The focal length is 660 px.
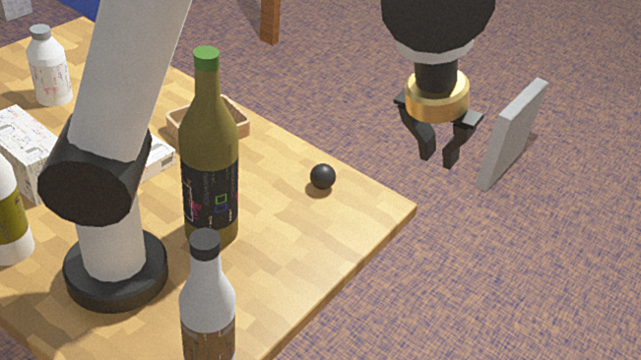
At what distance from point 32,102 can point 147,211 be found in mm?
340

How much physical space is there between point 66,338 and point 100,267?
9.6 centimetres

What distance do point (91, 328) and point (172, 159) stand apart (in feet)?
1.063

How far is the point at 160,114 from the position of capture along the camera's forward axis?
1.184 meters

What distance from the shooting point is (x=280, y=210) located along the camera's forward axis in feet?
3.382

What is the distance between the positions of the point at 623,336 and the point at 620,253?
1.106 feet

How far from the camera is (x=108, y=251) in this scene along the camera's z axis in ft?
2.694

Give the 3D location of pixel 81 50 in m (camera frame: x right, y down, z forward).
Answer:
(-0.455, -0.247, 1.309)

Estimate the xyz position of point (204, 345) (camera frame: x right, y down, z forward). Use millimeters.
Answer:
(-127, 182, 733)

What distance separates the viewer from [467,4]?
0.559 meters

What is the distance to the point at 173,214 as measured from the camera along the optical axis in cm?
100.5

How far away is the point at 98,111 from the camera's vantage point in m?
0.684

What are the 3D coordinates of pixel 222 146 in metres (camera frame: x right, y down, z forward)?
(-0.123, -0.042, 0.841)

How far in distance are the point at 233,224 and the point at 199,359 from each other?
245 millimetres

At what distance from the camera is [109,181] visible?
72.3 centimetres

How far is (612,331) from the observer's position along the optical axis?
1789 mm

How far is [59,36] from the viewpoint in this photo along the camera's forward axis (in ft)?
4.389
